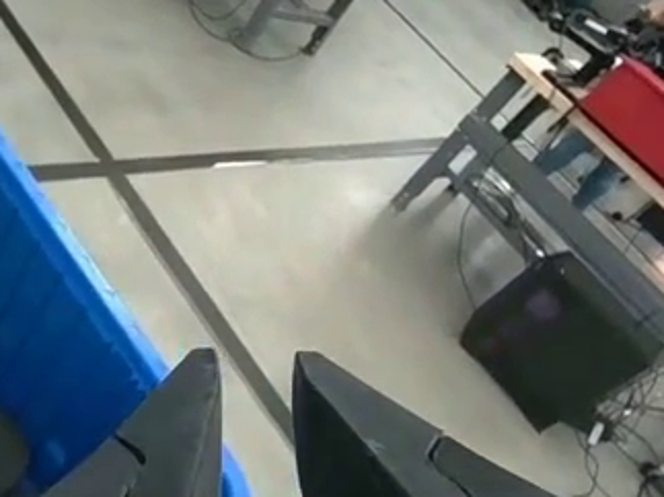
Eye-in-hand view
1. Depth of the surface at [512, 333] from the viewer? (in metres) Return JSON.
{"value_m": 2.6}
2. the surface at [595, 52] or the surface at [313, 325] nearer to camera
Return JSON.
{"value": "surface at [313, 325]"}
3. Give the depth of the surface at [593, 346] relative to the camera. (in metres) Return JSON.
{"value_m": 2.5}
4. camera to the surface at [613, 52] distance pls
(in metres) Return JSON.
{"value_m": 2.8}
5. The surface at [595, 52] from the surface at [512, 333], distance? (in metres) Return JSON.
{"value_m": 1.2}
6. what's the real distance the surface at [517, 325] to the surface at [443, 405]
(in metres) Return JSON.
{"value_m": 0.4}
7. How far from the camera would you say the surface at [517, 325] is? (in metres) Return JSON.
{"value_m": 2.6}
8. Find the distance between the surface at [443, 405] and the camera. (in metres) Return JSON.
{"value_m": 2.4}
